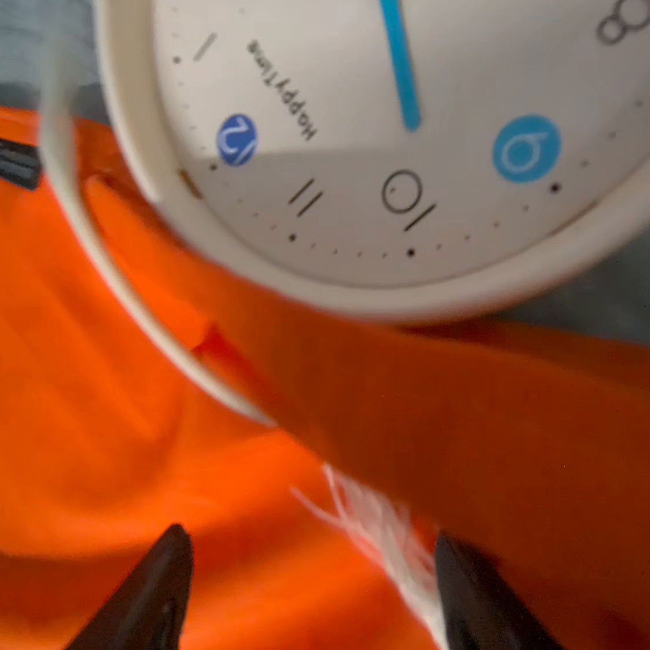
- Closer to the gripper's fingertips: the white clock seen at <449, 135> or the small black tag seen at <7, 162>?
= white clock
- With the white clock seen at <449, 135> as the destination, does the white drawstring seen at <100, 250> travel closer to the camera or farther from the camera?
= closer
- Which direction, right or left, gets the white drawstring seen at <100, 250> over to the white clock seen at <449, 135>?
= right
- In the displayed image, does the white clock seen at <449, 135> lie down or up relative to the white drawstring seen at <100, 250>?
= up
